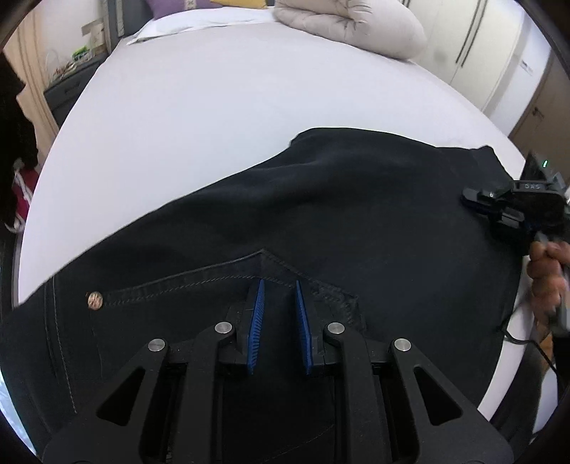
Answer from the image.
How far does the camera sit from point x=355, y=352?
6.6 centimetres
What's the depth of point x=222, y=345 in this frame?
7.3 centimetres
What's the depth to point x=163, y=346?
6.7 centimetres
Give the depth of point x=357, y=377 relative to the camera.
5.4 centimetres
Guess how far point x=192, y=396 is from the lens.
4.6 centimetres
